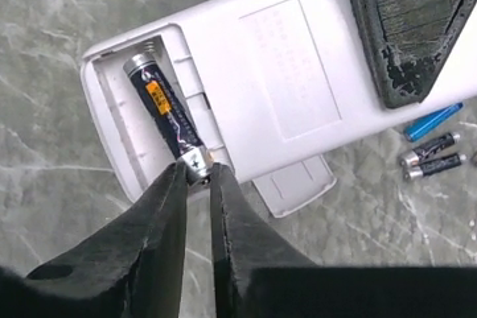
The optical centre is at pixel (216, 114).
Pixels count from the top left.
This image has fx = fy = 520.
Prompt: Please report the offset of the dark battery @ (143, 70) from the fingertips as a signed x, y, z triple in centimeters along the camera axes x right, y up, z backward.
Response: (-1.6, 3.1, -0.3)

